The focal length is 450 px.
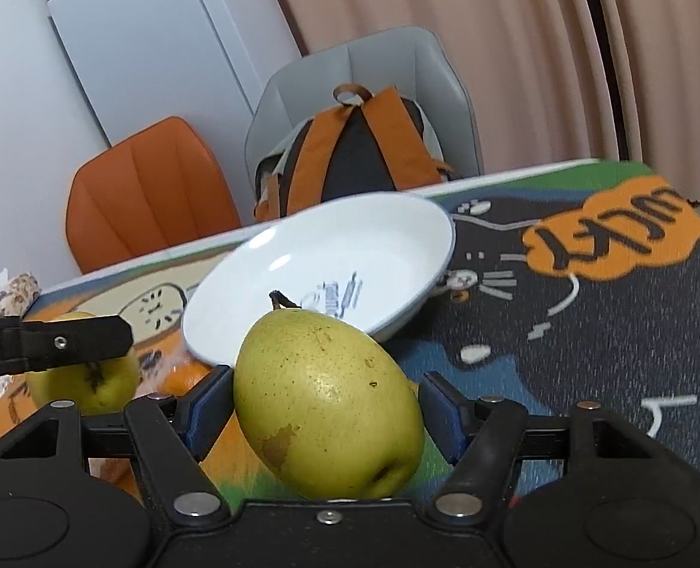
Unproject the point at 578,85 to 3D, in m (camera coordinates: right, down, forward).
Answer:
(0.752, -0.637, 1.213)

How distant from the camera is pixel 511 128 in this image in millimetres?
1371

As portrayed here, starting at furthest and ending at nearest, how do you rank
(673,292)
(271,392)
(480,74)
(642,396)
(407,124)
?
(480,74)
(407,124)
(673,292)
(642,396)
(271,392)

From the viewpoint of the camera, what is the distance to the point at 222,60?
98.5 centimetres

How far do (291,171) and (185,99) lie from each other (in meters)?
0.529

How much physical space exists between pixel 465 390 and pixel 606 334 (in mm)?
86

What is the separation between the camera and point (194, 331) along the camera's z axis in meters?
0.302

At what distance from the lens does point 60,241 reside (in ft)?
3.280

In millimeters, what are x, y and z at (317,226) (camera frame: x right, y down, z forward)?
(-28, -51, 391)

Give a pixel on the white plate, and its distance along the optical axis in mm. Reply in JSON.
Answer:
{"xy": [394, 227], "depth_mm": 351}

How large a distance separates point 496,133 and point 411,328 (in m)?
1.316

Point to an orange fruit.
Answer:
(182, 379)

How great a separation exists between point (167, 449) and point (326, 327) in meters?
0.068

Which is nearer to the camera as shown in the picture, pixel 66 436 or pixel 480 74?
pixel 66 436

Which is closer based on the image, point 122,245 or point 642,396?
point 642,396

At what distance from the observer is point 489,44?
1227 mm

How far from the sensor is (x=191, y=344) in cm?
28.0

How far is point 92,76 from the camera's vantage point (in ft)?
3.399

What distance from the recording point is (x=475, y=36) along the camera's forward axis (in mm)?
1222

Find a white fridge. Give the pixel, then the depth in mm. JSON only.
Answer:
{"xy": [161, 24], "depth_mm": 935}
